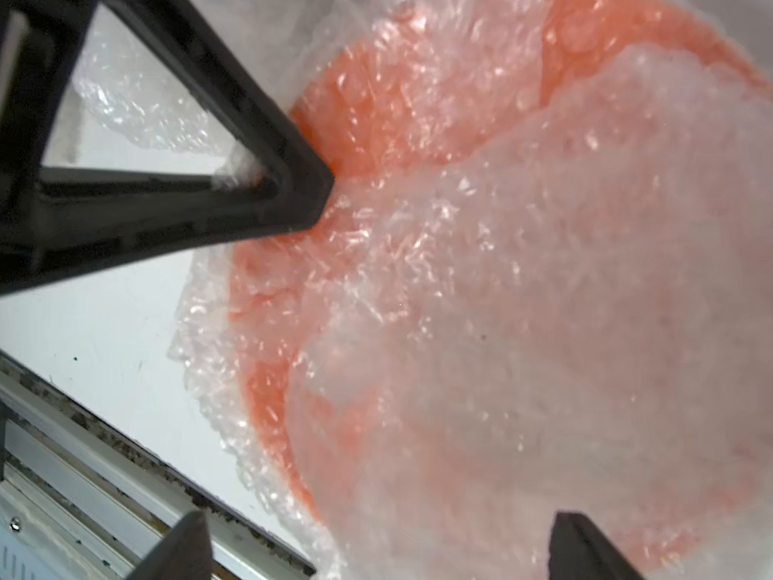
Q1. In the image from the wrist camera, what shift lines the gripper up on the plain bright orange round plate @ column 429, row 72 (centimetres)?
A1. 1.2 cm to the right, 7.3 cm up

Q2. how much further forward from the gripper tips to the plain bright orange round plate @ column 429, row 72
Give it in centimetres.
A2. 6.0 cm

